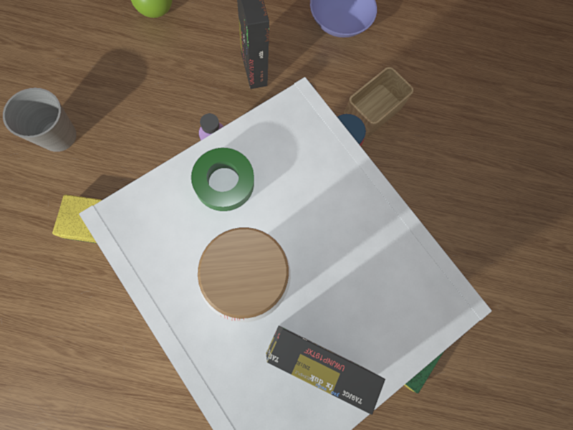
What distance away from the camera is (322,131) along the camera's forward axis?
16.79 inches

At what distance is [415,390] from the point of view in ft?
2.062

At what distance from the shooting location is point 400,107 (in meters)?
0.771

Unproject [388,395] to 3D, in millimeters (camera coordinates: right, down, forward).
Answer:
(96, 171, 364)

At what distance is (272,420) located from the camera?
1.155ft

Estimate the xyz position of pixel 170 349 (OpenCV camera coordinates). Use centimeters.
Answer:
(-10.8, 12.6, 36.1)

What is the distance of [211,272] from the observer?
9.47 inches

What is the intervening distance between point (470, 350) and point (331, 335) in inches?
17.06

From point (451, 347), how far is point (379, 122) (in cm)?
42.9

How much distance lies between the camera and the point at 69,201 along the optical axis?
2.164 feet

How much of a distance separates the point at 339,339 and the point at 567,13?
970 millimetres

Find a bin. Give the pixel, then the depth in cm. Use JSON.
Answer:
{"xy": [379, 99], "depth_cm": 78.8}

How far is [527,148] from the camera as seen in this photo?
2.580 ft

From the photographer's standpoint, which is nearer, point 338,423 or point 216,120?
point 338,423

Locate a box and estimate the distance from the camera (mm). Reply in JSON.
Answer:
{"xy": [324, 370], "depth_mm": 294}

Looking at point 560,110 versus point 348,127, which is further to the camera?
point 560,110

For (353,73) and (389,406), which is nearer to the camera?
(389,406)

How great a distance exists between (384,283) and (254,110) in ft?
0.761

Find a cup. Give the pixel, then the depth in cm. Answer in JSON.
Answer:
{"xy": [38, 118], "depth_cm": 70.5}

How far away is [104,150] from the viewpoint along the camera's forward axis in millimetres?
727
